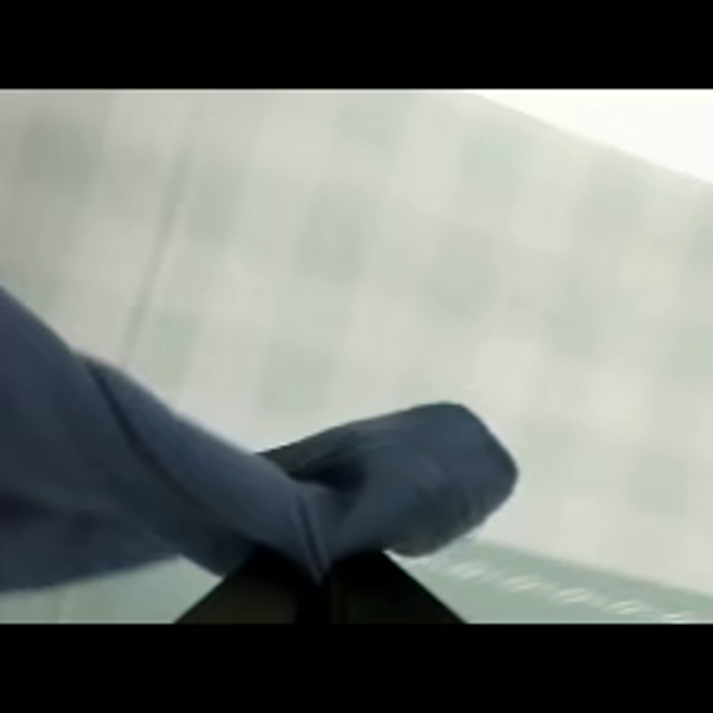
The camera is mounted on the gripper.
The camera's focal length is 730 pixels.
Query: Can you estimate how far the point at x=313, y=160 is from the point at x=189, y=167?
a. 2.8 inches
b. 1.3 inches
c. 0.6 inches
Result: a.
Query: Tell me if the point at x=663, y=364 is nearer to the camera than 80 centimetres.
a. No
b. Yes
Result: b.
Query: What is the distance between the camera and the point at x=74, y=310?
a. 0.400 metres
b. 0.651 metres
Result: a.
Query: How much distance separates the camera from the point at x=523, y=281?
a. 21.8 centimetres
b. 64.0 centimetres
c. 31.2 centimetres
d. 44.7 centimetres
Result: d.
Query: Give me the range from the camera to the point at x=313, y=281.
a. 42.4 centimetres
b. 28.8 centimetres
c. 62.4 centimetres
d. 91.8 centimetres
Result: a.
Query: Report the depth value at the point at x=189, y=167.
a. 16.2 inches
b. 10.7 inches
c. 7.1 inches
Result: a.
